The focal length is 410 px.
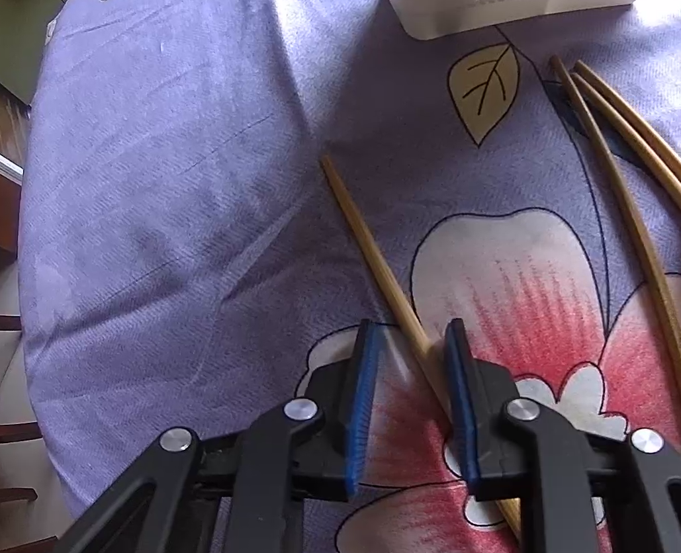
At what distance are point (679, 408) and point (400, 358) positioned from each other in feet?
0.349

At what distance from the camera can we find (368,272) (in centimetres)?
13.9

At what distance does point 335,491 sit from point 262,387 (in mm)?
71

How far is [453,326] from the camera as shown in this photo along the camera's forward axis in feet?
0.383

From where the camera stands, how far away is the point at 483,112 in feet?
0.461

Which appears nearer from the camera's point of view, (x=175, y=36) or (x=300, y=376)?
(x=300, y=376)

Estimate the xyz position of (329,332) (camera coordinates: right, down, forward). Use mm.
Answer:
(-4, 19, 138)

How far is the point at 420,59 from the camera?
151 millimetres

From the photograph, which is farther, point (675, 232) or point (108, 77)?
point (108, 77)

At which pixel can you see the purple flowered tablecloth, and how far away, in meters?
(163, 144), 0.172 meters

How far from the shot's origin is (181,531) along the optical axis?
59 millimetres

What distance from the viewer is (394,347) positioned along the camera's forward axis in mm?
132

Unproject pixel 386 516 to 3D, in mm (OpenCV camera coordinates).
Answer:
(12, 83, 122)

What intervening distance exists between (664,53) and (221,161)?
21.4 cm

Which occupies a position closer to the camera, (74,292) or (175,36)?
(74,292)

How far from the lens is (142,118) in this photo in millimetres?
180

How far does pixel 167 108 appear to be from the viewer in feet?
0.580

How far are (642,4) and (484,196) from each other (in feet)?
0.503
